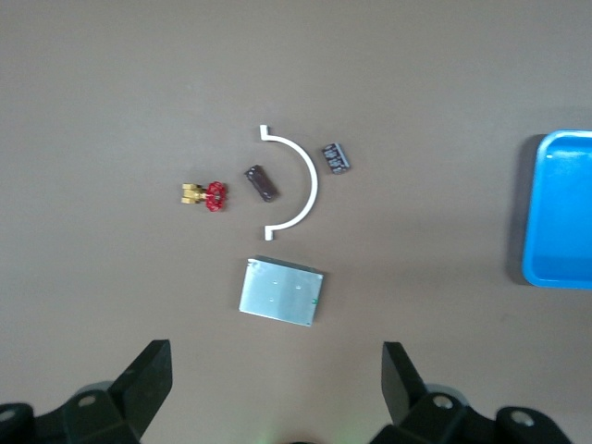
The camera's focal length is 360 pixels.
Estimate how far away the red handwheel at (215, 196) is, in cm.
60.0
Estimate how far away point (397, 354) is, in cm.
13.4
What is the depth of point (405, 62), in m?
0.599
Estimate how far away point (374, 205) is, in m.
0.636
